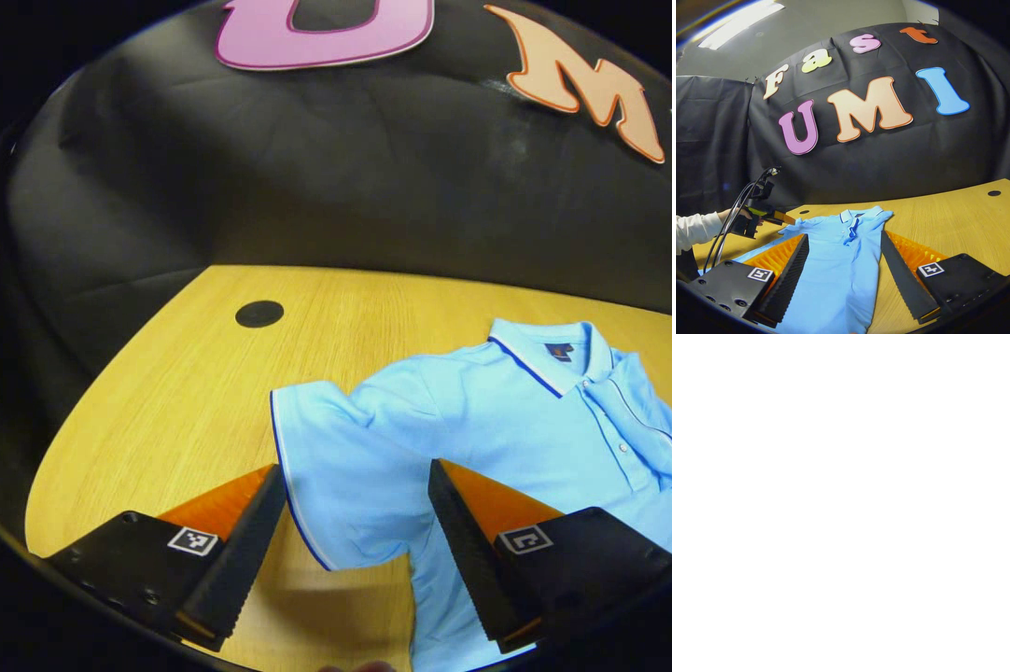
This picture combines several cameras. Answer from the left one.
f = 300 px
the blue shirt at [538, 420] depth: 182 mm
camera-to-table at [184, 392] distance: 196 mm
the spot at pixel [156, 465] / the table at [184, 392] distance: 68 mm
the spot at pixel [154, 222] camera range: 345 mm
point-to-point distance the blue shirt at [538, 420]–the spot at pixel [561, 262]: 313 mm
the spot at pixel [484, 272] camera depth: 383 mm
